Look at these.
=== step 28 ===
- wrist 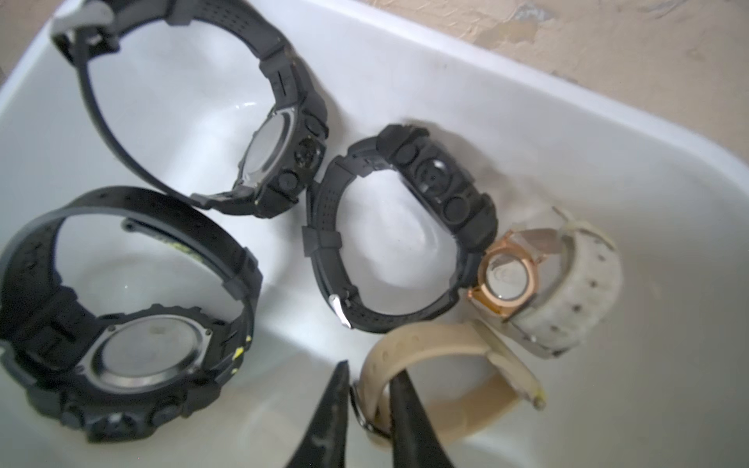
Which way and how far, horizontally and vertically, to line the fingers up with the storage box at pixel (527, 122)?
right 0.05 metres / up 0.08 metres
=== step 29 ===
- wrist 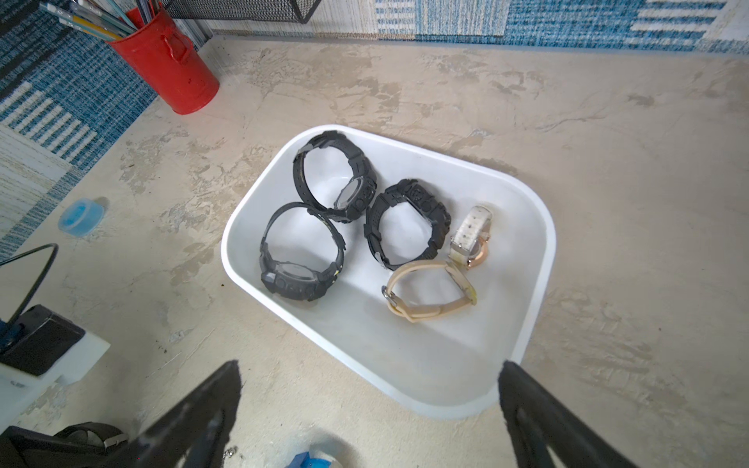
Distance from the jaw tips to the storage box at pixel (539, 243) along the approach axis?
0.10 metres
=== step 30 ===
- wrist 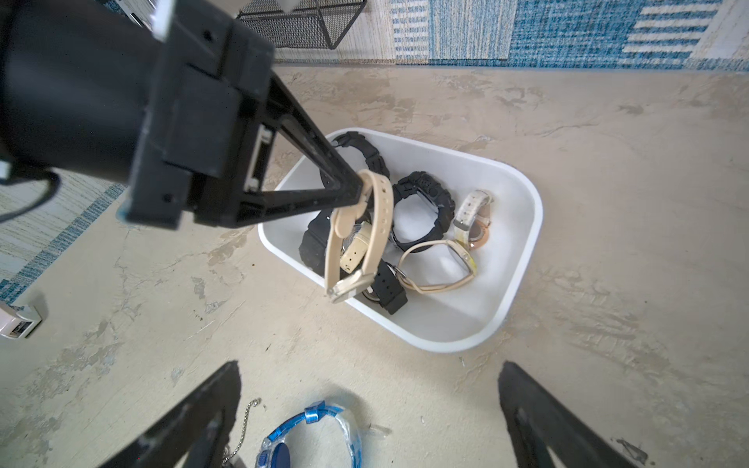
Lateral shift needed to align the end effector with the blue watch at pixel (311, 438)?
left 0.05 metres
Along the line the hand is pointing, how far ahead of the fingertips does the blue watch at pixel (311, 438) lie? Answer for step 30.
0.06 metres
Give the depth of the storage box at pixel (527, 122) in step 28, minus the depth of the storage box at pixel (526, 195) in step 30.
-0.13 metres
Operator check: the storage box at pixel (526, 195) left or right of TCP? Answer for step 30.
right
